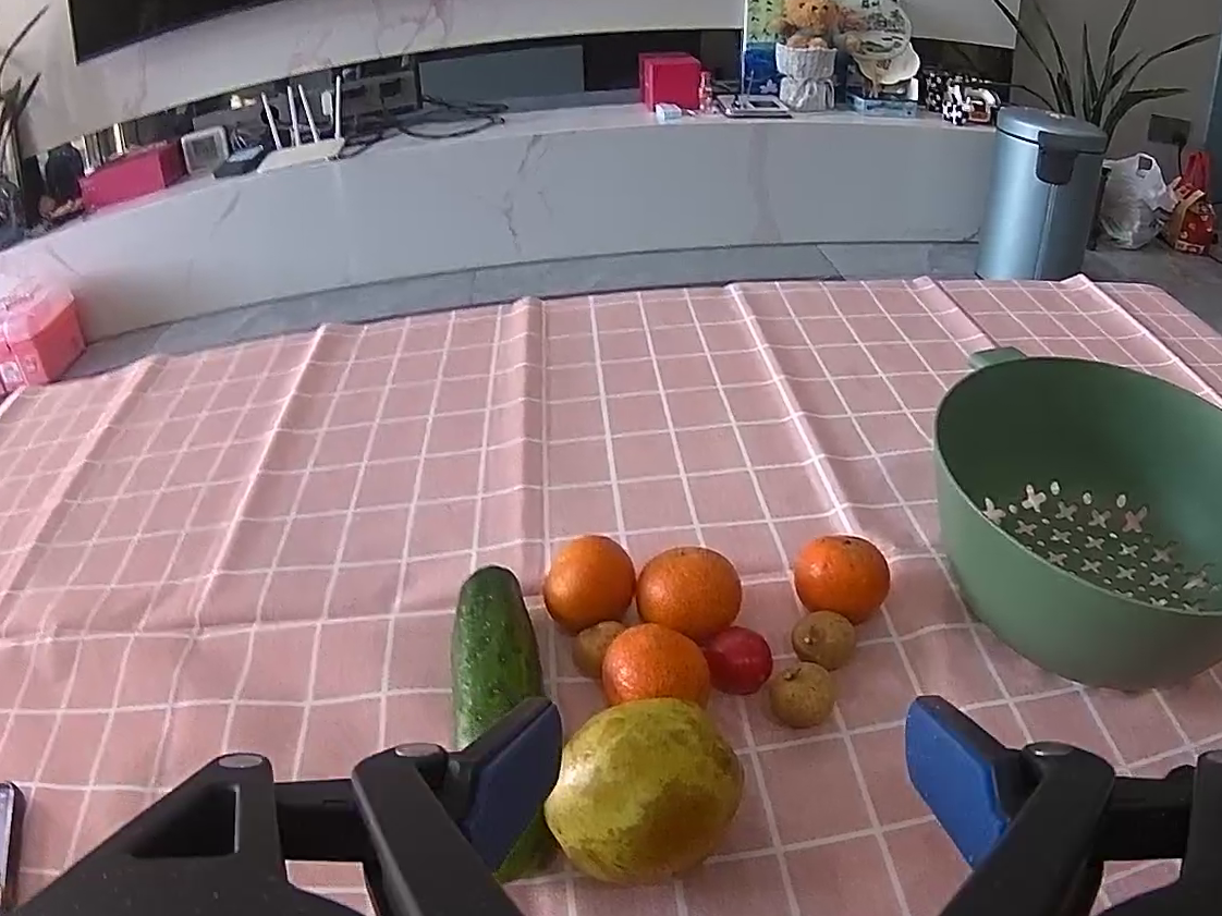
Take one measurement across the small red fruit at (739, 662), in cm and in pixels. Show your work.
Real size ≈ 2.9 cm
Edge pixels: (728, 626), (749, 693)
Size in pixels = √((749 - 728)² + (693 - 626)²) = 70 px
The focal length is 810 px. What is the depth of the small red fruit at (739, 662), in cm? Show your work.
Distance = focal length × real size / size in pixels = 810 × 2.9 / 70 = 33.6 cm
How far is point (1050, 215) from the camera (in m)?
1.524
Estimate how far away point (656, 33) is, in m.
1.697
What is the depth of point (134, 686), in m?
0.315
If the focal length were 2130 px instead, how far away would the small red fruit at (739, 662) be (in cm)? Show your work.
Distance = focal length × real size / size in pixels = 2130 × 2.9 / 70 = 88.2 cm
